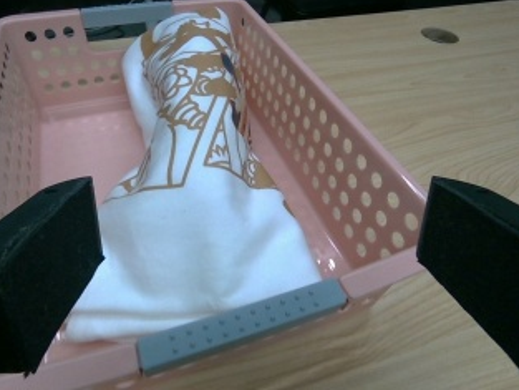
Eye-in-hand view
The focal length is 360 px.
Ignoring the half of the frame that the grey handle strip at x=168, y=349 is missing from, which half remains to look at, right or left?
A) right
B) left
B
Which image half, left or right, should the arm drop a lid in so it shares a side with the grey handle strip at x=168, y=349?
A) right
B) left
B
